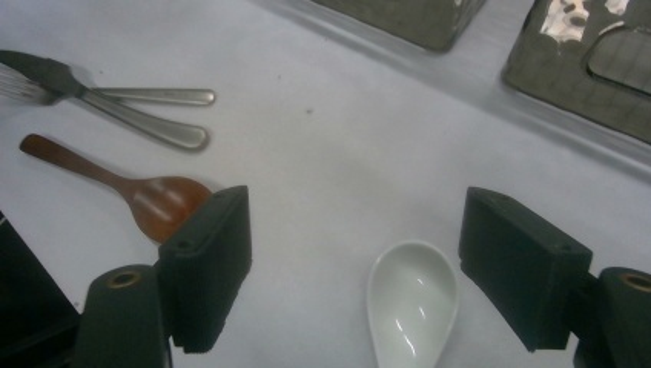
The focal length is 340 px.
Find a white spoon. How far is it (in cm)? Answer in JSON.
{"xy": [412, 299], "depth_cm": 17.0}
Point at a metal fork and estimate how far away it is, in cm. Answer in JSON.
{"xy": [19, 88], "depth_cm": 26.1}
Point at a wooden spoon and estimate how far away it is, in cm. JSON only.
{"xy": [163, 198], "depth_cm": 19.4}
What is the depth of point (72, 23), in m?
0.291
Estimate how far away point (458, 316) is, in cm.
16.5
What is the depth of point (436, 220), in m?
0.184
